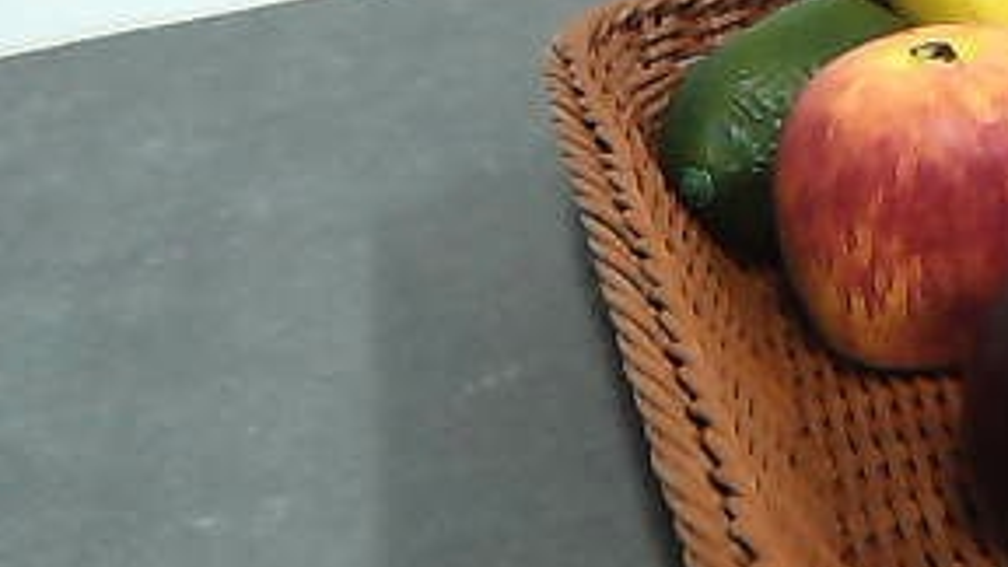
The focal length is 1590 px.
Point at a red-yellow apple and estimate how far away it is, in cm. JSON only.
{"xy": [943, 155], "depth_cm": 31.4}
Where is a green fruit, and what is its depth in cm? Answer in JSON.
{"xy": [733, 96], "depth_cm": 38.3}
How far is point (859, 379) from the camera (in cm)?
35.6
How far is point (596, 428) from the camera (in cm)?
37.8
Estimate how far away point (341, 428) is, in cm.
39.8
